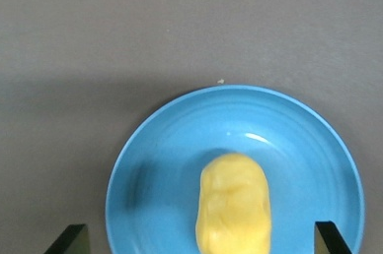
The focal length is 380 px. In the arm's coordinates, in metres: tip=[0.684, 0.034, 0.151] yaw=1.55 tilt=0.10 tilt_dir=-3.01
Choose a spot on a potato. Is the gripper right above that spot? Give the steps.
Potato: pixel (234, 217)
Where the gripper would land: (212, 176)
Error right in the picture ≈ 0.015 m
Error up in the picture ≈ -0.026 m
Picture right, in the arm's axes = (cos(yaw), sin(yaw)) = (cos(1.55), sin(1.55)) = (0.021, 1.000)
Picture up, in the arm's axes = (-sin(yaw), cos(yaw)) = (-1.000, 0.021)
Move = error right · picture right + error up · picture up = 0.015 · (0.021, 1.000) + (-0.026) · (-1.000, 0.021) = (0.026, 0.014) m
Target = tip + move = (0.684, 0.034) + (0.026, 0.014) = (0.710, 0.048) m
Distance to move = √(0.026² + 0.014²) = 0.030 m
Lined up (within 0.02 m)? 0.030 ≥ 0.02, so no
